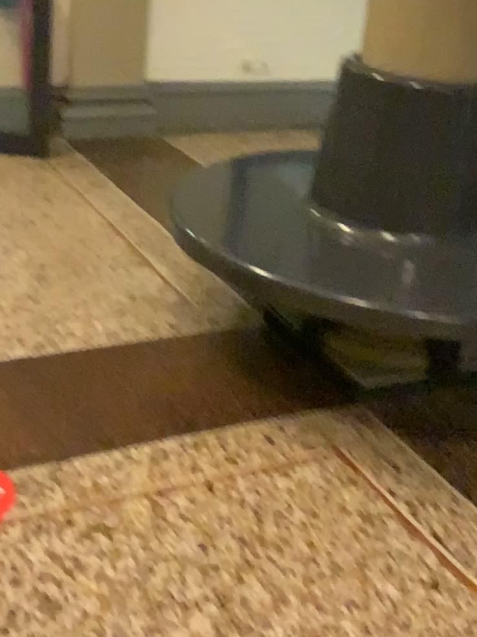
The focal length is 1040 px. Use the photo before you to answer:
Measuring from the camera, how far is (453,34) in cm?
258

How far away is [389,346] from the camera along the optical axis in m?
2.96

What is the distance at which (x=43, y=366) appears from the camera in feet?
9.46

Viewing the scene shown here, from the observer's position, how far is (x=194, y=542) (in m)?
2.24

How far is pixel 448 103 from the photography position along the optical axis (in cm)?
263

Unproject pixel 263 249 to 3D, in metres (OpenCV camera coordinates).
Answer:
(0.06, -0.18, 2.63)

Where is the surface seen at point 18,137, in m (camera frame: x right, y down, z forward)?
(-1.00, -0.83, 4.70)

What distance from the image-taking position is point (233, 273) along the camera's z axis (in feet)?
8.45

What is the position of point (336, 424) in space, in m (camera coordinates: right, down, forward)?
(0.25, 0.27, 2.74)

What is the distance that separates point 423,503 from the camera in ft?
8.05

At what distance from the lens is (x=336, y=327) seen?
301 centimetres

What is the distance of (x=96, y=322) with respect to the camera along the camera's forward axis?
316 centimetres

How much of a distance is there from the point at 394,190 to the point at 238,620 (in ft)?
3.93
